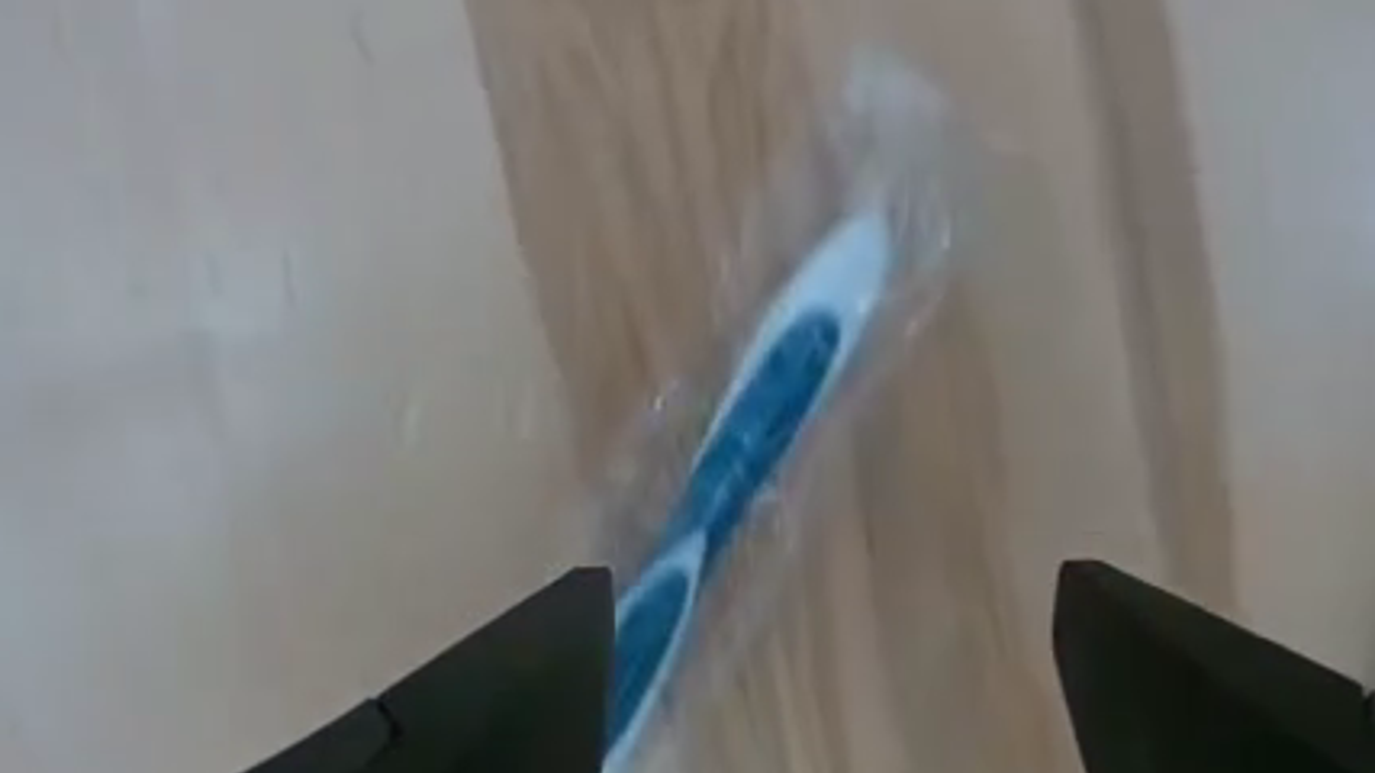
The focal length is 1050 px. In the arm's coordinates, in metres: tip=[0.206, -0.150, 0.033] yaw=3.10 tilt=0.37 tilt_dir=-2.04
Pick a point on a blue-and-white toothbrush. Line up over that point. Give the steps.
Blue-and-white toothbrush: at (796, 355)
Spot straight below the gripper: (756, 515)
Error right in the image ≈ 0.006 m
Error up in the image ≈ 0.026 m
Image right, in the arm's axes = (cos(yaw), sin(yaw)) = (cos(3.10), sin(3.10)) = (-0.999, 0.042)
Image up, in the arm's axes = (-sin(yaw), cos(yaw)) = (-0.042, -0.999)
Move = error right × image right + error up × image up = 0.006 × (-0.999, 0.042) + 0.026 × (-0.042, -0.999) = (-0.007, -0.026) m
New position = tip + move = (0.206, -0.150) + (-0.007, -0.026) = (0.199, -0.176) m
Distance to move = √((-0.007)² + (-0.026)²) = 0.027 m
Lined up before the move (within 0.02 m)? 0.027 ≥ 0.02, so no
